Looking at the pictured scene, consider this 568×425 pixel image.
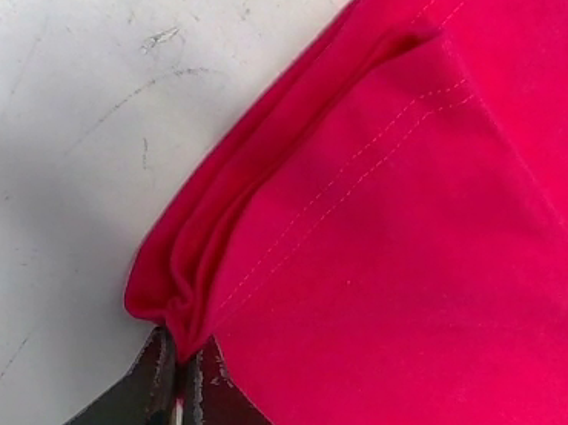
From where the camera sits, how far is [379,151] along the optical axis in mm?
167

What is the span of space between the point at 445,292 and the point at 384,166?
0.169 feet

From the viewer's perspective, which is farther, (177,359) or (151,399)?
(177,359)

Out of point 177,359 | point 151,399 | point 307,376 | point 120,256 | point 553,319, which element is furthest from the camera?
point 553,319

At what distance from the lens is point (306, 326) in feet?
0.577

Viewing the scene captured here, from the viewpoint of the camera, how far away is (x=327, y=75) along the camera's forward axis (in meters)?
0.154

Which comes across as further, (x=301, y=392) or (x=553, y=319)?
(x=553, y=319)

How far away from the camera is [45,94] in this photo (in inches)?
4.88

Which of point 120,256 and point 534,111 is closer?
point 120,256

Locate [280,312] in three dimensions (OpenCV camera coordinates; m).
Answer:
(-0.001, 0.028, 0.169)

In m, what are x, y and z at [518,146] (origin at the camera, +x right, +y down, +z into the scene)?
(0.070, -0.019, 0.193)

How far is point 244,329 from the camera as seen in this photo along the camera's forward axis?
0.165 meters

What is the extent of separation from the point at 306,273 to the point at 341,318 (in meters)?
0.022

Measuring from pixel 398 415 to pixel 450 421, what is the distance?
0.025 m

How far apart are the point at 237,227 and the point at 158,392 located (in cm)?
6.2

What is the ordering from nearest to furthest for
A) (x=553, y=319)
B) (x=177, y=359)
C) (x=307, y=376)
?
1. (x=177, y=359)
2. (x=307, y=376)
3. (x=553, y=319)

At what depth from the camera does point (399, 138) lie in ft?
0.555

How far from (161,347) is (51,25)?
7.0cm

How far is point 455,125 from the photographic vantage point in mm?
175

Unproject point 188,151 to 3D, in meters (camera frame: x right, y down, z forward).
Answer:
(-0.023, -0.014, 0.143)

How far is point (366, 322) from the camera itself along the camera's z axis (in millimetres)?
186

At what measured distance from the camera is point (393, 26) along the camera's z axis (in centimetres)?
15.9

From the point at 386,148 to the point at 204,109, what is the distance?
53mm
